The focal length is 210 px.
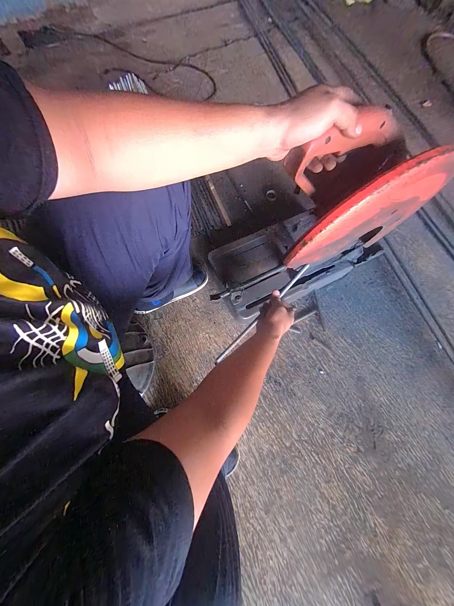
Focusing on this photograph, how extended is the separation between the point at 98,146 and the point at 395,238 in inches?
38.65

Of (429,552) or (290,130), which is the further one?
(429,552)

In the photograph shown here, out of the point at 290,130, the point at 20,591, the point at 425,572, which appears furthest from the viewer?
the point at 425,572

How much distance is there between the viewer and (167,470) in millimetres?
201

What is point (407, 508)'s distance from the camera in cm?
59.1

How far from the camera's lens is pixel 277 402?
0.649m

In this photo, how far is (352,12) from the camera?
1230 millimetres

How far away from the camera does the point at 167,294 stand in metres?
0.631

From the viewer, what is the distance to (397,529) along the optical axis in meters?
0.574

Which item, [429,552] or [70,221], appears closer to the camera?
[70,221]

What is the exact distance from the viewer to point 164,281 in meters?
0.563

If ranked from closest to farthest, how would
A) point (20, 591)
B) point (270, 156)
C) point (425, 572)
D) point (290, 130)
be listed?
point (20, 591) < point (290, 130) < point (270, 156) < point (425, 572)

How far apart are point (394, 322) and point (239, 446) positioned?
648 millimetres

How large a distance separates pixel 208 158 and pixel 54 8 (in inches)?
58.43

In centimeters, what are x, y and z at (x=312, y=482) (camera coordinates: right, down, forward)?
(23.9, 49.9, 59.6)

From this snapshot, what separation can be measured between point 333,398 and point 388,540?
358 mm

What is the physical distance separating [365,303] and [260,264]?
400 millimetres

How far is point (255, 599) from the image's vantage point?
531mm

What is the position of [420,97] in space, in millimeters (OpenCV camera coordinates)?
(922, -978, 1024)

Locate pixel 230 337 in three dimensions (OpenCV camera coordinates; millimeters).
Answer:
(11, 111, 699)

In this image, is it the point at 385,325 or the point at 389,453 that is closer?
the point at 389,453

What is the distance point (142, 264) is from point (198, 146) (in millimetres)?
217

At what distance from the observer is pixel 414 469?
0.612 meters
